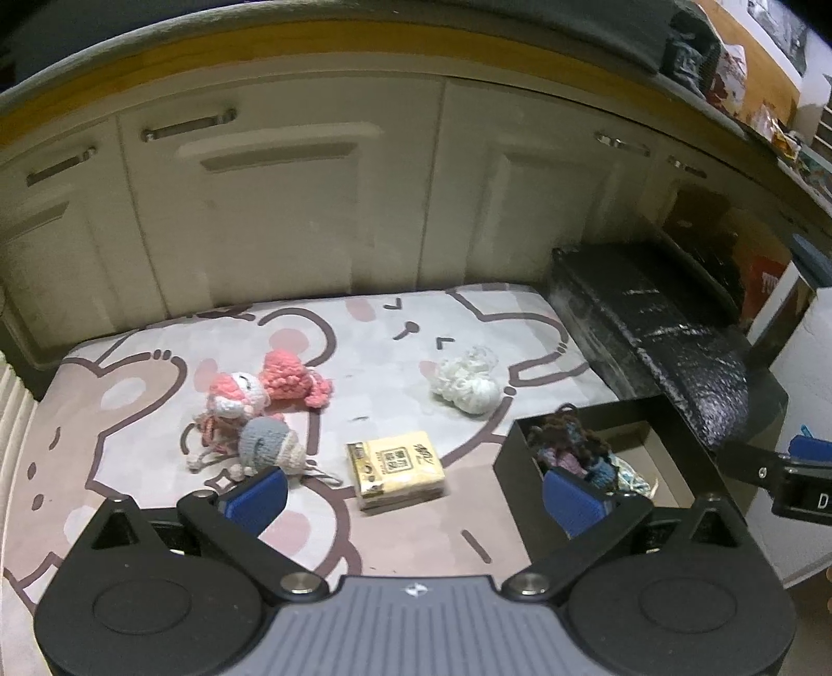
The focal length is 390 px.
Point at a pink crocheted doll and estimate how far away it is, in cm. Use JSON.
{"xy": [284, 378], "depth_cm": 35.3}
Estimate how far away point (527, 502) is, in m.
0.293
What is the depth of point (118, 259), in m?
0.359
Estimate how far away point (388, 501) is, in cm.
31.8
